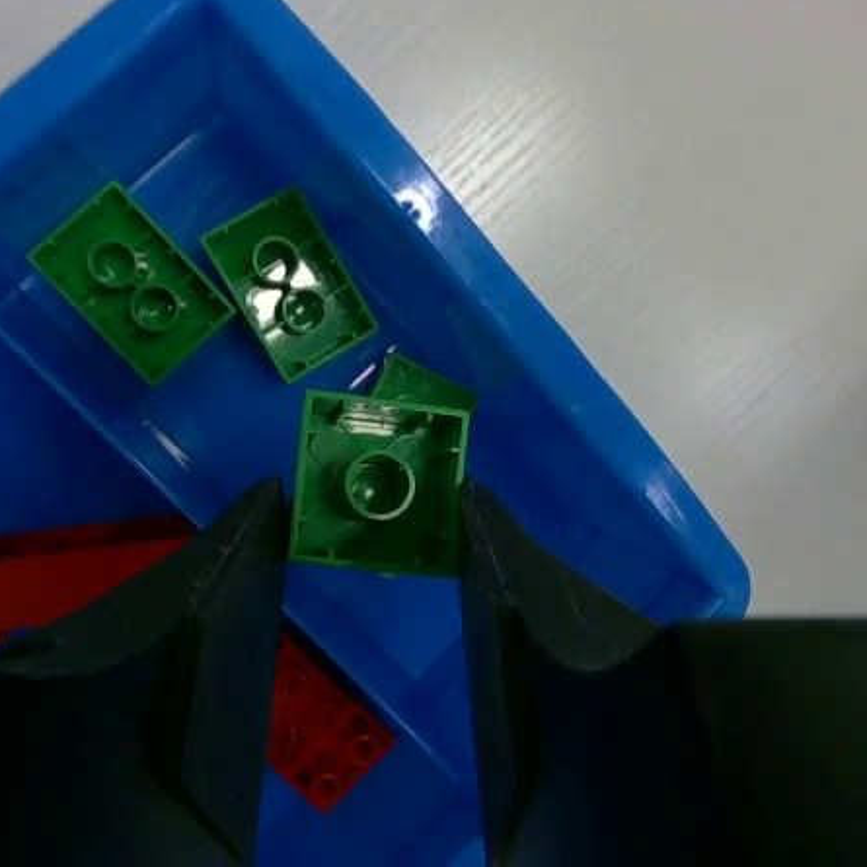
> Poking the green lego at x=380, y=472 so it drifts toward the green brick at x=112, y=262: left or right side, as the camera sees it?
Right.
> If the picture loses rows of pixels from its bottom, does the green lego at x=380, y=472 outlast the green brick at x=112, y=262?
No.
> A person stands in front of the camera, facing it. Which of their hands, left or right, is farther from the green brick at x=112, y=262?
Left.
